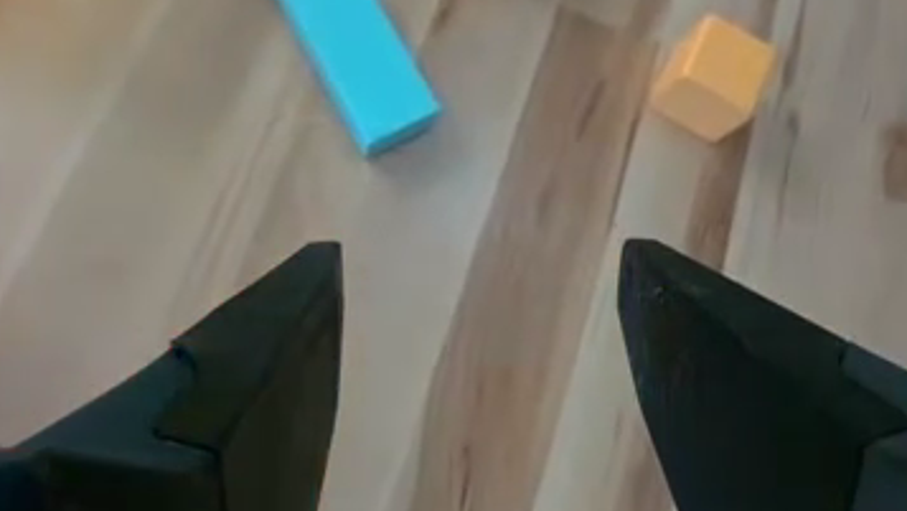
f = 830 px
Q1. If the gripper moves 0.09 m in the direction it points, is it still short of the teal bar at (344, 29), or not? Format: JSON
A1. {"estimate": true}

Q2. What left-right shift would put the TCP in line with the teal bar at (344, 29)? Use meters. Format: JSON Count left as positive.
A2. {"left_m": 0.037}

